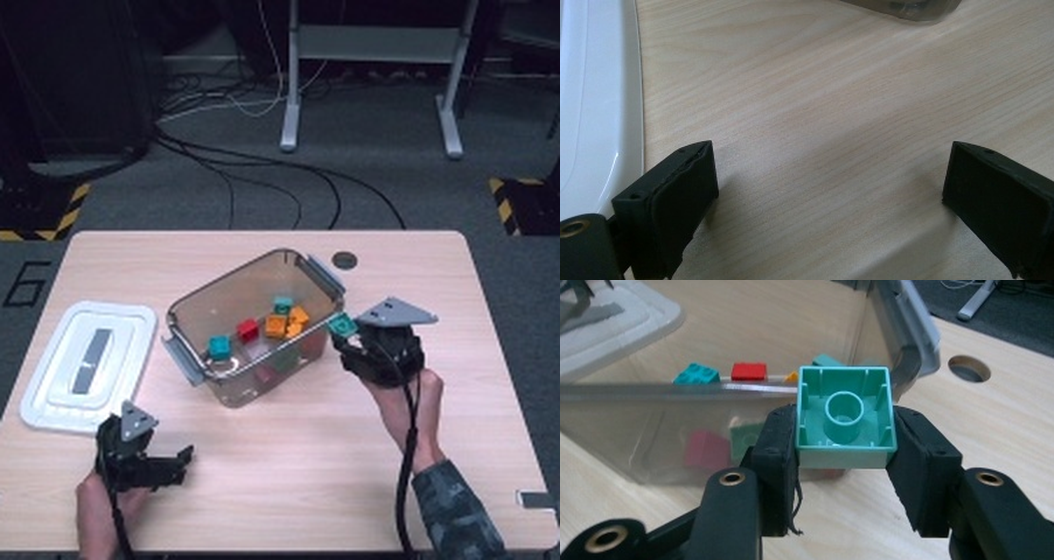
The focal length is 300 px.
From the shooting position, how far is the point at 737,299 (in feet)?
0.889

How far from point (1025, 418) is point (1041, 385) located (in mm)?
66

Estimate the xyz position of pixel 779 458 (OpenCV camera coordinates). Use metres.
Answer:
(-0.006, 0.009, 0.068)

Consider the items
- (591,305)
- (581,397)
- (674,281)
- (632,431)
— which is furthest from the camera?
(674,281)

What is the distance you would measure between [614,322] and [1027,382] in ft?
1.413

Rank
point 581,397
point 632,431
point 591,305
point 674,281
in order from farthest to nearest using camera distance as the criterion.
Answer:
point 674,281
point 591,305
point 632,431
point 581,397

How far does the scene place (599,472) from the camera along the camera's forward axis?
0.861ft

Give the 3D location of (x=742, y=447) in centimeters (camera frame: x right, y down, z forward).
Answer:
(-4.2, 1.8, 20.1)

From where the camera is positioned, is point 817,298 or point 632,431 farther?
point 817,298

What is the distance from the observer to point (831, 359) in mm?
304

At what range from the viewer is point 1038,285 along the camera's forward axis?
177.8 cm

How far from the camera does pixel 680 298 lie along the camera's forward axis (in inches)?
10.52

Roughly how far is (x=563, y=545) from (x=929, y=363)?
0.283 m

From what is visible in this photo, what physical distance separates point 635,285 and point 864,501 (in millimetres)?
263

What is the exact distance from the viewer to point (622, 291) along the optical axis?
24.9 centimetres

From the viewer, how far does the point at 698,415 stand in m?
0.168

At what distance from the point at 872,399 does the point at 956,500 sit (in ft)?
0.143

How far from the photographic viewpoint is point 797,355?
0.313 metres

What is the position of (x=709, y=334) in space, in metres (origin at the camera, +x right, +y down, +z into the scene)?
(-0.095, -0.084, 0.295)

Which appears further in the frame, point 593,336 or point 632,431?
point 593,336

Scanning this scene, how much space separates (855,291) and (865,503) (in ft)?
0.590

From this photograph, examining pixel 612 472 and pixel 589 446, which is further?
pixel 612 472

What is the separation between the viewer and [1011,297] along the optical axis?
1.703m
